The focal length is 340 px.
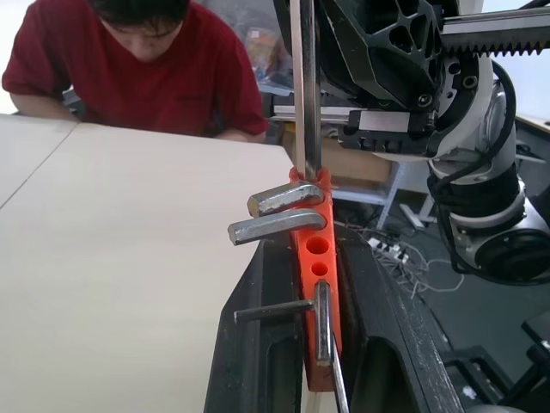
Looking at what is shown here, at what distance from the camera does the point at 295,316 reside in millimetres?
61

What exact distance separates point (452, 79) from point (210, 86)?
2.478 feet

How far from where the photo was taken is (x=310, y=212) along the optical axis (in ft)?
0.234

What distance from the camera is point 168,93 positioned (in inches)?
31.64

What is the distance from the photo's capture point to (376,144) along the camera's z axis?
13.7 cm

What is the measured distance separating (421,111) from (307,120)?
65 mm

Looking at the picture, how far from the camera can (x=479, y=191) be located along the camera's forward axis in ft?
0.833

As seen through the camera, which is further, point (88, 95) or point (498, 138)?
point (88, 95)

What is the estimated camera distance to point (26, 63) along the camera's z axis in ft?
2.513

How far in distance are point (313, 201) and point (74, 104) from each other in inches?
38.51

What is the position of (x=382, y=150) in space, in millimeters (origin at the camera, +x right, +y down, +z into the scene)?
(43, -24, 138)

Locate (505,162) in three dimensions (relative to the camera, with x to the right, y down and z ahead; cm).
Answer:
(16.1, -3.3, 23.6)

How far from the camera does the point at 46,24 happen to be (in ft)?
2.323

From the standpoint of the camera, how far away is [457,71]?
13.9 centimetres

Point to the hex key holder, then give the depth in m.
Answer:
(316, 258), 0.069 m

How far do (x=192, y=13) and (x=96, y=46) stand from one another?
0.223m

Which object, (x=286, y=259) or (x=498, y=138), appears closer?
(x=286, y=259)

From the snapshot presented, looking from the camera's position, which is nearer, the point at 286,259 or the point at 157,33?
the point at 286,259
